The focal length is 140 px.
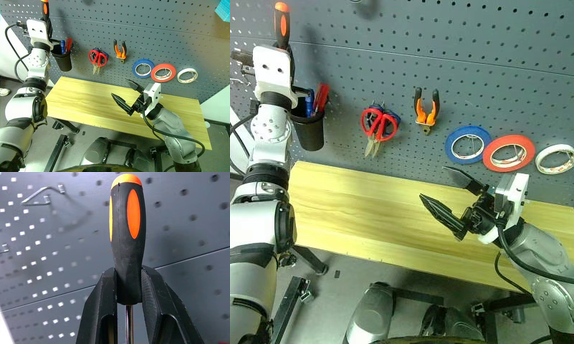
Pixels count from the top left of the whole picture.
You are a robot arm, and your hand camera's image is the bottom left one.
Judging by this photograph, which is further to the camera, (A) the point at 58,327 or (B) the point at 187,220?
(A) the point at 58,327

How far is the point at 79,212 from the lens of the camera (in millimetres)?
175

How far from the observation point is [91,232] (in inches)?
6.97

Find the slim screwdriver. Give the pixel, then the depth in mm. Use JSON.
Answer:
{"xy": [127, 233], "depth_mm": 83}

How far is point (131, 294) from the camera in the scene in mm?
87

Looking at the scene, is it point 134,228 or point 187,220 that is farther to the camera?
point 187,220

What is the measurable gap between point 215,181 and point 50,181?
0.603ft

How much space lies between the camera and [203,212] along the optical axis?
0.141m

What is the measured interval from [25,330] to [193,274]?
0.267 metres

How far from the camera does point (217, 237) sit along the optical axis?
141 millimetres

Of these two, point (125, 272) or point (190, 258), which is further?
point (190, 258)

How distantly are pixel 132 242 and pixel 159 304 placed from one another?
38 millimetres

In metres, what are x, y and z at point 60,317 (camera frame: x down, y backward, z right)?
(0.088, -0.208, -0.079)

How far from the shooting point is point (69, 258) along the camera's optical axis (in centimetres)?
19.0

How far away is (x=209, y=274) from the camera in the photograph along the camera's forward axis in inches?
5.82

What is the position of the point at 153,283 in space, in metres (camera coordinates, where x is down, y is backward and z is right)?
(0.013, -0.072, 0.020)

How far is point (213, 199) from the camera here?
0.136 m

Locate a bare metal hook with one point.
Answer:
(37, 193)

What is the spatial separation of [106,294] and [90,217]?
4.98 inches
